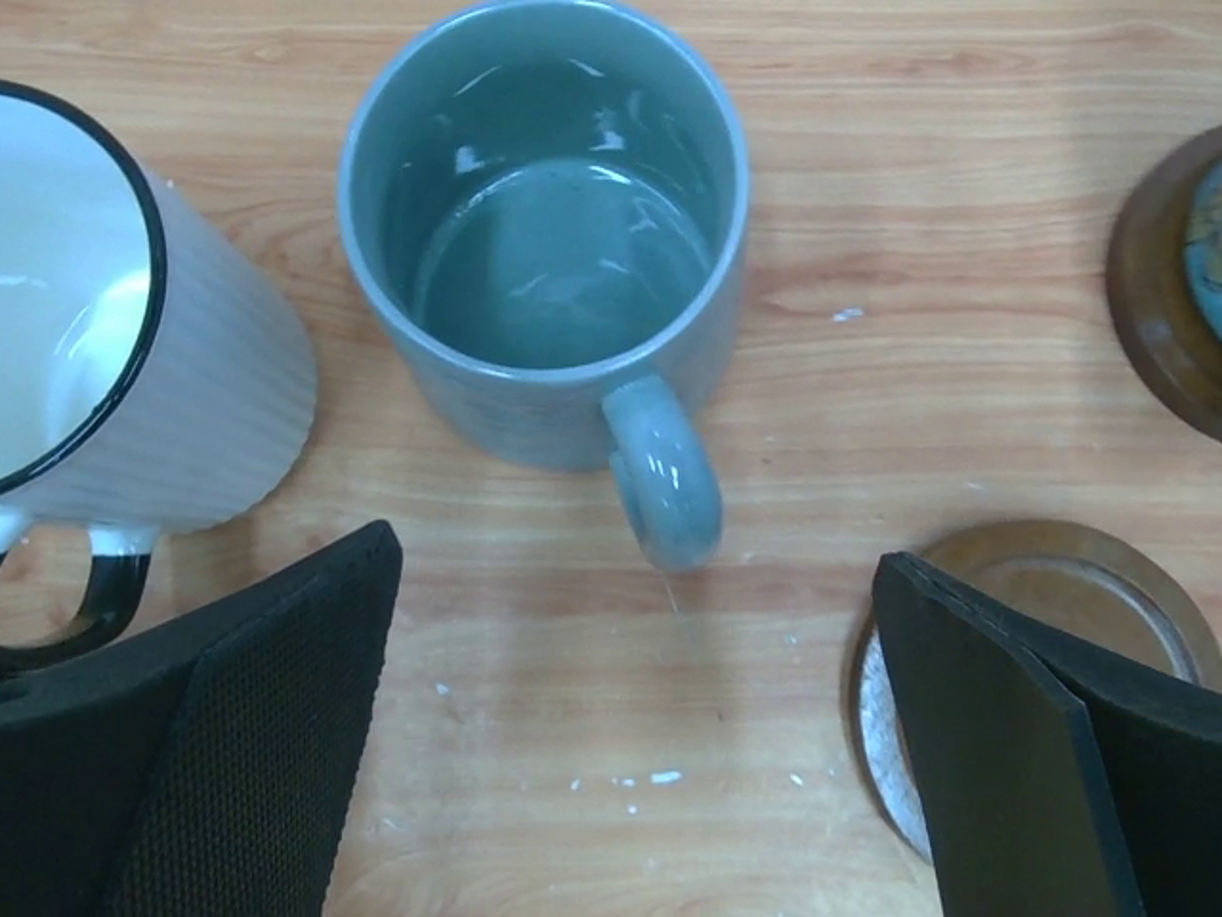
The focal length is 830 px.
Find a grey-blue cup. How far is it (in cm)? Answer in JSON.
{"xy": [543, 170], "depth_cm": 25.6}
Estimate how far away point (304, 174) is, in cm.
26.7
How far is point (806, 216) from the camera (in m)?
0.267
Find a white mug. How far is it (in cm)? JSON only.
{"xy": [65, 362], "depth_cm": 24.1}
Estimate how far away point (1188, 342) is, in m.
0.252
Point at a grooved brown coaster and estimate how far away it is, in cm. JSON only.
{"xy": [1188, 367], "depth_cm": 25.1}
